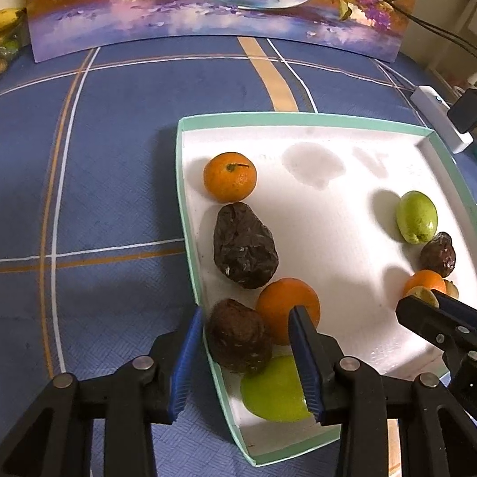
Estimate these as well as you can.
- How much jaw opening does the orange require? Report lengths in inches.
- roughly 1.4 inches
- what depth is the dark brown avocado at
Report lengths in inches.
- 4.7 inches from the camera.
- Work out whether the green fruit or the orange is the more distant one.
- Looks like the orange.
